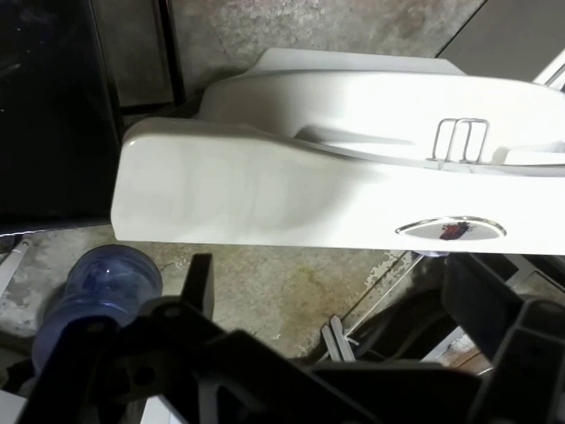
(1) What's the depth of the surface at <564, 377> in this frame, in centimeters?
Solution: 8.9cm
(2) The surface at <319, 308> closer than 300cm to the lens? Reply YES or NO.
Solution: YES
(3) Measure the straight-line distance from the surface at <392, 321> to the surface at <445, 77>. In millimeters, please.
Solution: 1145mm
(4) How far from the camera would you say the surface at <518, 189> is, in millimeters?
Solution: 343mm
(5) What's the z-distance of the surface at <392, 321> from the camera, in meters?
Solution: 1.397m
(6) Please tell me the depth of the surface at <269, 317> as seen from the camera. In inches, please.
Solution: 52.8in
